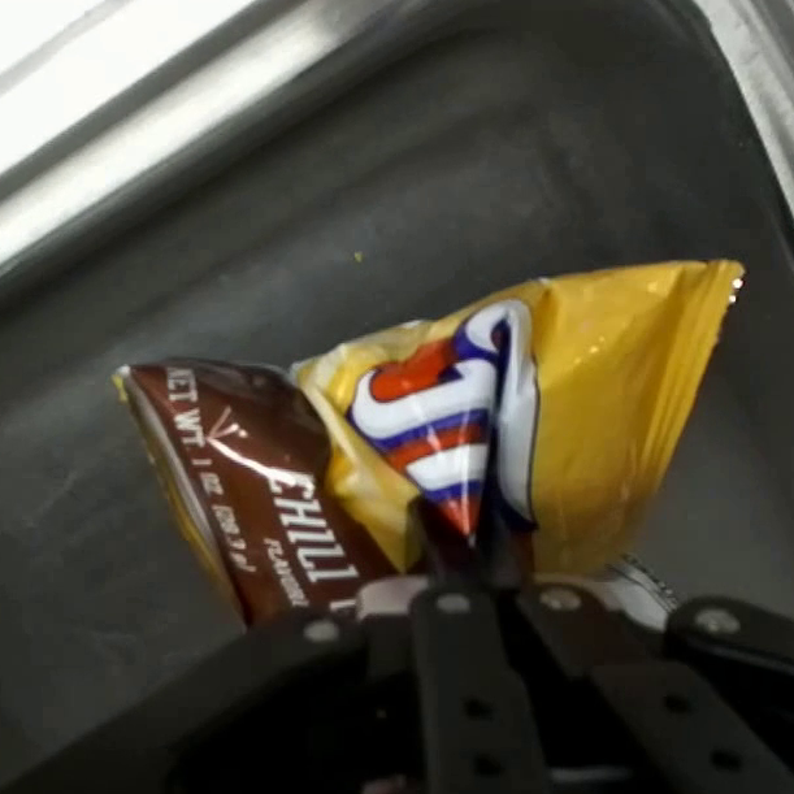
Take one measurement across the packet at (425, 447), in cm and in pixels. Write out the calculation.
True size ≈ 8.9 cm
Opposite edges: (165, 483), (688, 412)
Size in the image = √((688 - 165)² + (483 - 412)²) = 528 px
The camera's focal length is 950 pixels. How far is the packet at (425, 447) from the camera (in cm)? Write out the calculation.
Distance = focal length × true size / size in the image = 950 × 8.9 / 528 = 16.0 cm
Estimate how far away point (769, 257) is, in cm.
27.7
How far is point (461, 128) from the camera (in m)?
0.36
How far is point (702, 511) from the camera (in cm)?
41.1
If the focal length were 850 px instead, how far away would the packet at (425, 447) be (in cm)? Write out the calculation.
Distance = focal length × true size / size in the image = 850 × 8.9 / 528 = 14.3 cm
